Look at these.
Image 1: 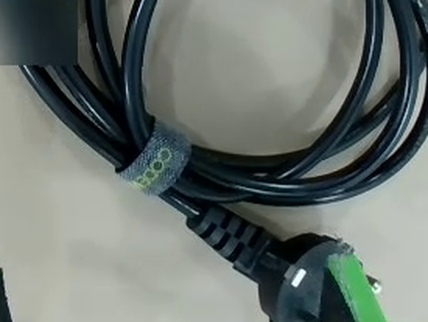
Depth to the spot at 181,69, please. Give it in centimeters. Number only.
17.4
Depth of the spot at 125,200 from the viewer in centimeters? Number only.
18.3
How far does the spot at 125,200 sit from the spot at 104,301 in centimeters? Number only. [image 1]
3.9
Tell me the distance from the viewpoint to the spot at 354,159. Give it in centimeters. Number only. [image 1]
20.0
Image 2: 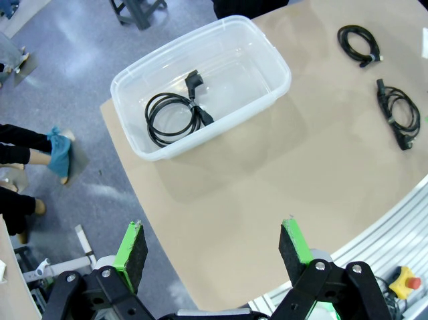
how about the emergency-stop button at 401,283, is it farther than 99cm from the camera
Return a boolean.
false
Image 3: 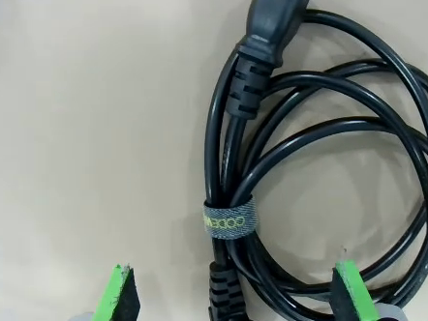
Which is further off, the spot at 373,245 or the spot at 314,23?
spot at 373,245
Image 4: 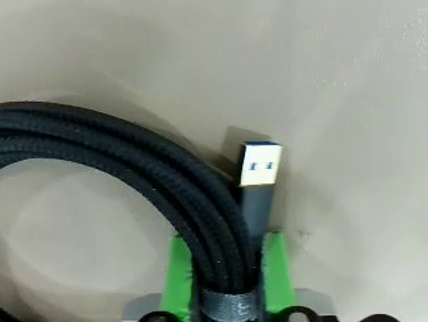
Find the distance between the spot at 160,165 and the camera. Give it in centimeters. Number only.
12.5
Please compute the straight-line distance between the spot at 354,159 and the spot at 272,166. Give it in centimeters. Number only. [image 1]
3.5
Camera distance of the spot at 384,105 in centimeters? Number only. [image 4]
13.2
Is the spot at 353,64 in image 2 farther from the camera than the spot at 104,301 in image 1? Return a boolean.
true
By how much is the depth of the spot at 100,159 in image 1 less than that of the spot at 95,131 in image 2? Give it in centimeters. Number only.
142.4
